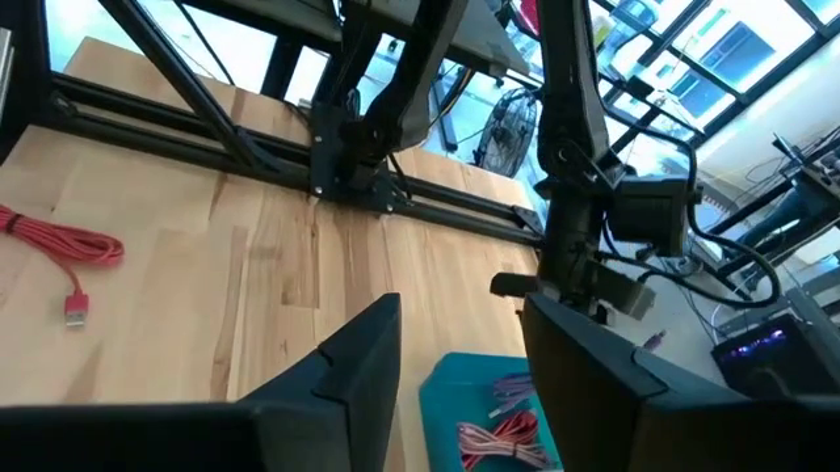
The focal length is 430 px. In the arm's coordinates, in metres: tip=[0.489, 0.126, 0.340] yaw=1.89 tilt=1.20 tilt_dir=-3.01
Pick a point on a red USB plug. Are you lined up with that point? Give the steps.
Red USB plug: at (76, 300)
Going straight down, the gripper lands: below the picture
Error right in the picture: about -0.196 m
Error up in the picture: about 0.155 m
Picture right, in the arm's axes = (cos(yaw), sin(yaw)) = (cos(1.89), sin(1.89)) = (-0.314, 0.949)
Picture up, in the arm's axes = (-sin(yaw), cos(yaw)) = (-0.949, -0.314)
Move = error right * picture right + error up * picture up = -0.196 * (-0.314, 0.949) + 0.155 * (-0.949, -0.314) = (-0.086, -0.235) m
Goal = tip + move = (0.489, 0.126) + (-0.086, -0.235) = (0.403, -0.109) m
Length of the move = sqrt((-0.086)^2 + (-0.235)^2) = 0.250 m
Lined up (within 0.02 m)? 0.250 >= 0.02, so no
